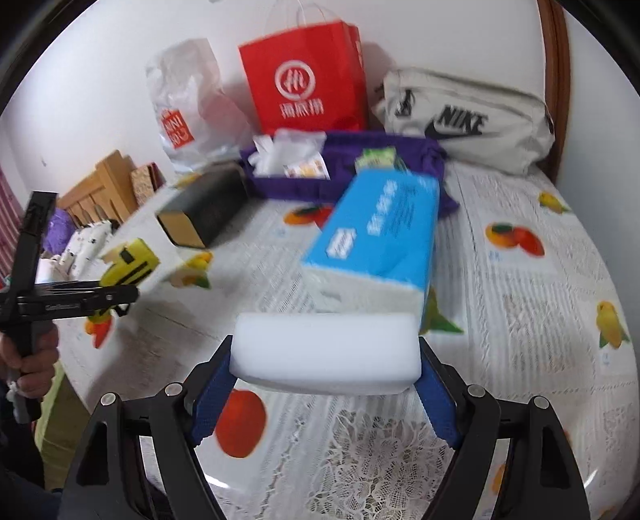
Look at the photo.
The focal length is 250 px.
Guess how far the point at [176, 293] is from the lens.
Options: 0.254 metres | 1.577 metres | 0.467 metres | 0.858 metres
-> 0.254 metres
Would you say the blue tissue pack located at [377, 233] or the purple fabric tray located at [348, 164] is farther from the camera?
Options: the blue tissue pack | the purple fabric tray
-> the purple fabric tray
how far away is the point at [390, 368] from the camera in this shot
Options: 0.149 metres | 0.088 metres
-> 0.088 metres
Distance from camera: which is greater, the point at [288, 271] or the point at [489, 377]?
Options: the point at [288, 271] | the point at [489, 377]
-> the point at [288, 271]
